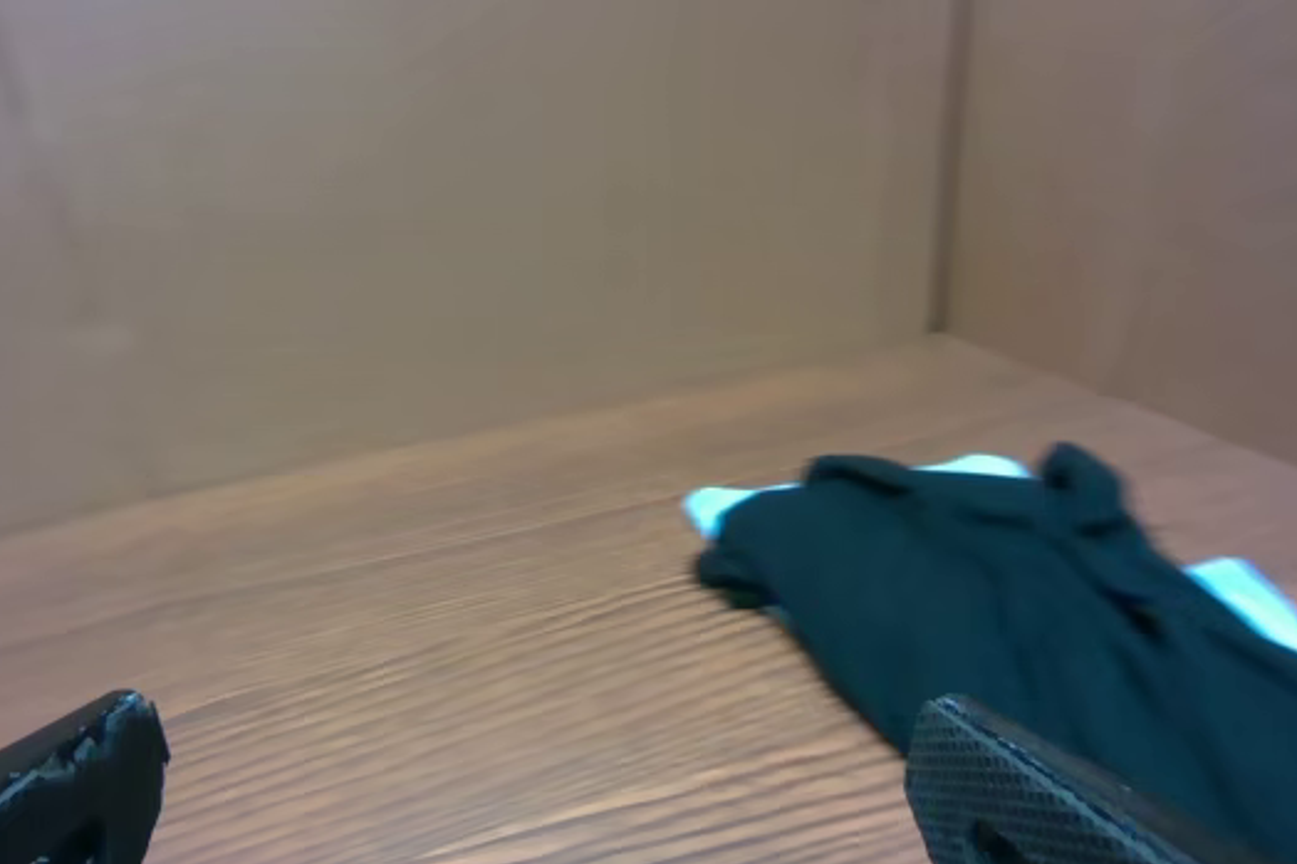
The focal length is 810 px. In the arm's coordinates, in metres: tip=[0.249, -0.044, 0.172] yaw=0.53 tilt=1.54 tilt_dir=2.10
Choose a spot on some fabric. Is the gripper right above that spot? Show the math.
Fabric: pixel (964, 583)
Going straight down, the gripper lands: below the picture
Offset right in the picture ≈ 0.162 m
Offset up in the picture ≈ 0.205 m
Picture right, in the arm's axes = (cos(yaw), sin(yaw)) = (cos(0.53), sin(0.53)) = (0.863, 0.506)
Picture up, in the arm's axes = (-sin(yaw), cos(yaw)) = (-0.506, 0.863)
Move = offset right × picture right + offset up × picture up = 0.162 × (0.863, 0.506) + 0.205 × (-0.506, 0.863) = (0.036, 0.259) m
New position = tip + move = (0.249, -0.044) + (0.036, 0.259) = (0.285, 0.215) m
Length of the move = √(0.036² + 0.259²) = 0.261 m
Lined up (within 0.02 m)? 0.261 ≥ 0.02, so no
